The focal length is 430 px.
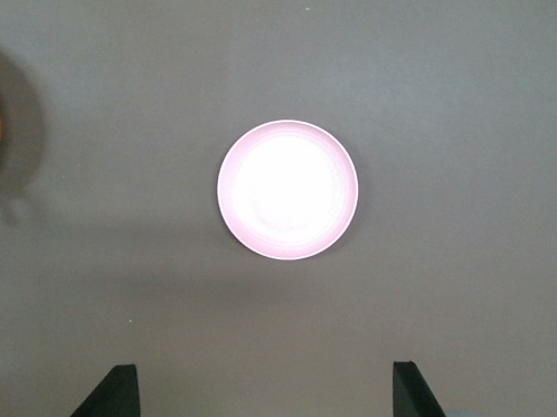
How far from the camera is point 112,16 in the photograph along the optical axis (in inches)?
23.82

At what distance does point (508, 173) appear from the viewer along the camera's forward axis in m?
0.607

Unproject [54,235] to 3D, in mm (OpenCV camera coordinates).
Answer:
(-334, 40, 654)

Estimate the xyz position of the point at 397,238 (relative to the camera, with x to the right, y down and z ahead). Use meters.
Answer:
(0.175, 0.044, 0.628)

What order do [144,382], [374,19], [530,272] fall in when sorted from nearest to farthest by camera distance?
1. [374,19]
2. [530,272]
3. [144,382]

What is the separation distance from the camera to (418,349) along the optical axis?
65.1cm

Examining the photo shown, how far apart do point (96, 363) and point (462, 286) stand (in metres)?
0.575

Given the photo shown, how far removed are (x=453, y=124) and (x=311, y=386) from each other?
1.464 ft

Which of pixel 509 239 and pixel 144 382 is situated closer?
pixel 509 239

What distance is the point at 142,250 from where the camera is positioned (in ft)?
2.135

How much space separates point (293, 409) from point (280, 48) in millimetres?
544

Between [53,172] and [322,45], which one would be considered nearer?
[322,45]

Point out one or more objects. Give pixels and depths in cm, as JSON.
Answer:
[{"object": "pink plate", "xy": [288, 189], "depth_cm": 61.9}]

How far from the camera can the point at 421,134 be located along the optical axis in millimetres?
606

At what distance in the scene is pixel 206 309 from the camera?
2.161 ft

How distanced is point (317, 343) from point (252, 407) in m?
0.148

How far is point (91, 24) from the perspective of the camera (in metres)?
0.608

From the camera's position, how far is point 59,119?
0.629 meters
